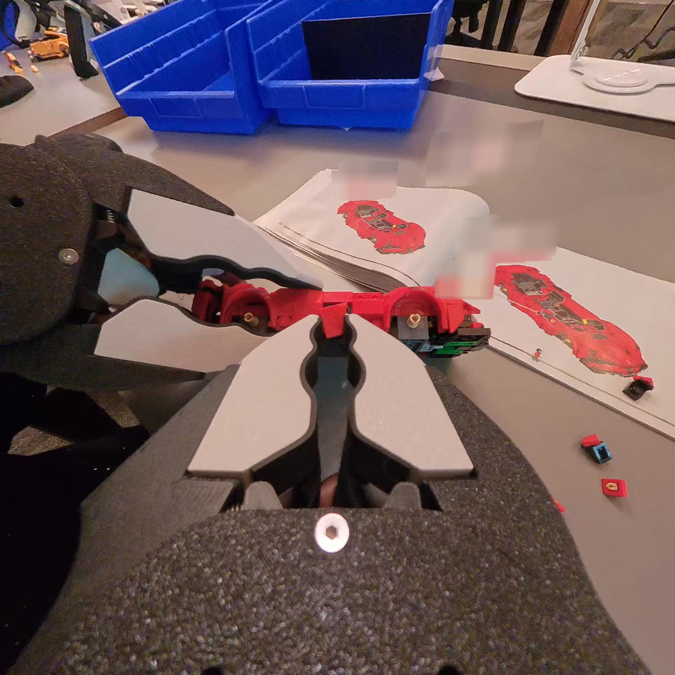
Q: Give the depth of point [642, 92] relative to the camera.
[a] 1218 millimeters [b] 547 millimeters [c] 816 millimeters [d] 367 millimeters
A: [d]
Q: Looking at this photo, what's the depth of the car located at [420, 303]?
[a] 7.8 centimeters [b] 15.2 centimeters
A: [b]
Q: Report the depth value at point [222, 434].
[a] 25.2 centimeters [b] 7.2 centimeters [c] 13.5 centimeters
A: [b]
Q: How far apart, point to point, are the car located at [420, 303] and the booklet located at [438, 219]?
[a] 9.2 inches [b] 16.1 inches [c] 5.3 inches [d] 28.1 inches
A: [c]
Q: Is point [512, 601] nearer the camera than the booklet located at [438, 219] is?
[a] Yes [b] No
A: [a]
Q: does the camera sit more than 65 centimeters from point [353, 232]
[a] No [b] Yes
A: [a]
